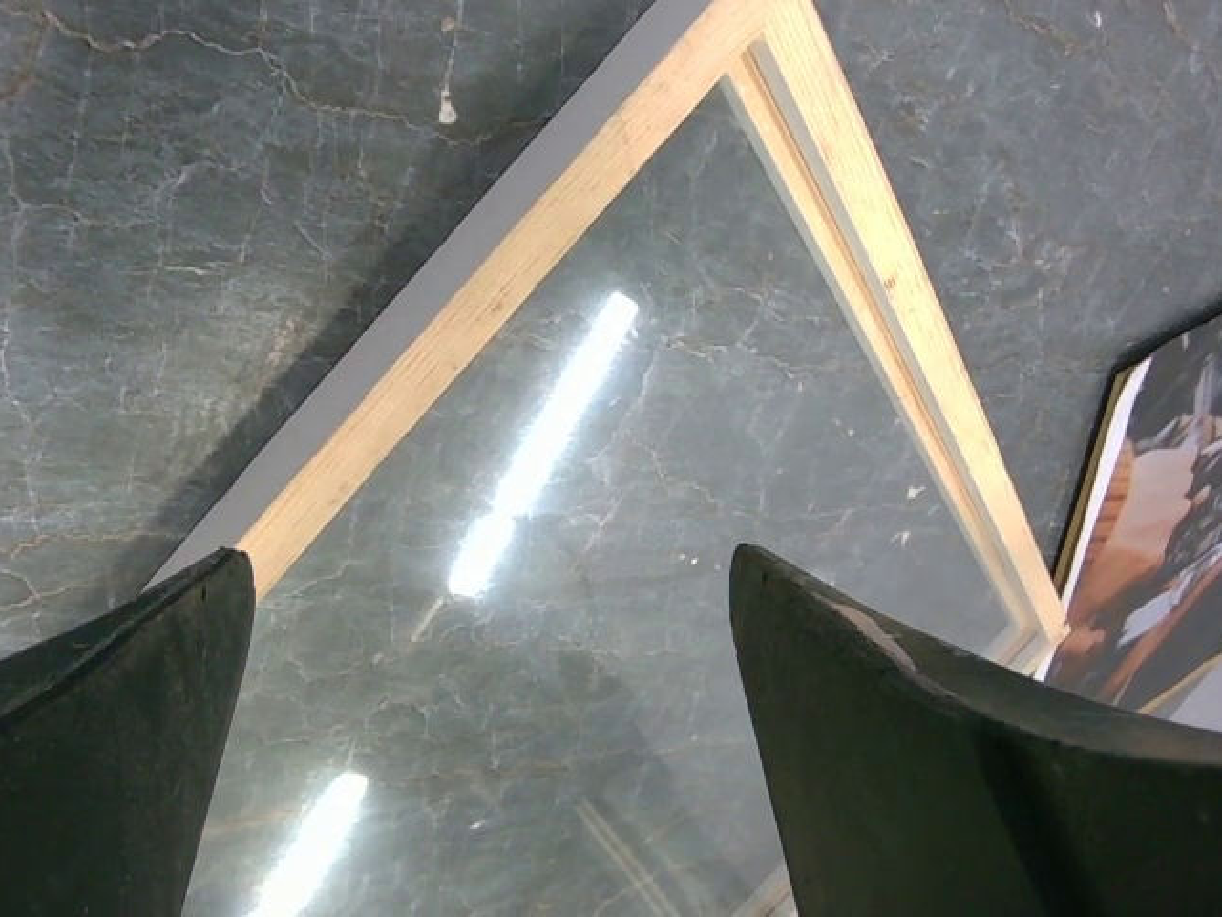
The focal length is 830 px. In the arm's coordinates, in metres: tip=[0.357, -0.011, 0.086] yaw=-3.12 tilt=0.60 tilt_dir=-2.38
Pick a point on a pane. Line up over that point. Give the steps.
Pane: pixel (493, 759)
Going straight down, the gripper lands at: (380, 439)
Gap right in the picture ~ 0.042 m
Gap up in the picture ~ -0.152 m
Picture right, in the arm's axes = (cos(yaw), sin(yaw)) = (cos(-3.12), sin(-3.12)) = (-1.000, -0.022)
Picture up, in the arm's axes = (-sin(yaw), cos(yaw)) = (0.022, -1.000)
Move = gap right * picture right + gap up * picture up = 0.042 * (-1.000, -0.022) + (-0.152) * (0.022, -1.000) = (-0.045, 0.151) m
Target = tip + move = (0.357, -0.011) + (-0.045, 0.151) = (0.312, 0.140) m
Distance to move = sqrt((-0.045)**2 + 0.151**2) = 0.158 m
Lined up to begin with (within 0.02 m)? 0.158 >= 0.02, so no
